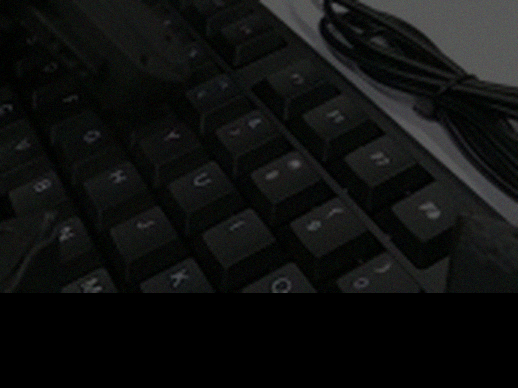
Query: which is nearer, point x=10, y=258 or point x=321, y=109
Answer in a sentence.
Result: Pretty sure it's point x=10, y=258.
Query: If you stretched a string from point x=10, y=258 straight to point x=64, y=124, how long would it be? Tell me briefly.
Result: Best guess: 123 millimeters.
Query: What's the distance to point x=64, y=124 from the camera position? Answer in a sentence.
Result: The depth is 190 millimeters.
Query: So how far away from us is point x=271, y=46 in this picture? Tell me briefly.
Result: About 206 millimeters.
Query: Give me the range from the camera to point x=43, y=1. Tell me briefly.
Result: Roughly 172 millimeters.
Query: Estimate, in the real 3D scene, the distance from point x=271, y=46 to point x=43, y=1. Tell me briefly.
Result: roughly 70 millimeters
